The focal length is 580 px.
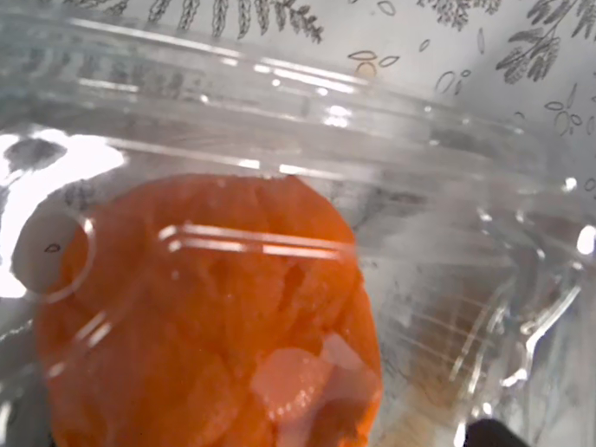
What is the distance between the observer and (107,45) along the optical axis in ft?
0.394

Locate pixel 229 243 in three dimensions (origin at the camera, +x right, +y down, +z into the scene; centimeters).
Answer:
(-1.3, 0.3, 10.7)

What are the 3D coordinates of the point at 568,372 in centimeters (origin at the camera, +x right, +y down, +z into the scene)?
(9.5, 4.8, 25.6)

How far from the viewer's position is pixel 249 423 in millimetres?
106

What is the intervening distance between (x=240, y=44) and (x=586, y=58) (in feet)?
0.482

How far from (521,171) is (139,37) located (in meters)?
0.145

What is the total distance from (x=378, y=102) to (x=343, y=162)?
0.067ft

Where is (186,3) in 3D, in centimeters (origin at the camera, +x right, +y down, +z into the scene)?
(-2.6, -4.8, 13.0)

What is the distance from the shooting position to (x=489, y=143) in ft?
0.677

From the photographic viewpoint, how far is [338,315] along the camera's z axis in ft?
0.388

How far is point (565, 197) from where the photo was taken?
236 mm

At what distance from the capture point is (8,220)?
0.363ft

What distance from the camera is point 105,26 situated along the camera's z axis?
0.390 feet

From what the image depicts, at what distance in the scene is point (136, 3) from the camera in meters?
0.122

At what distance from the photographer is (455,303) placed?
0.684 feet

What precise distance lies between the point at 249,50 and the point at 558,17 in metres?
0.127
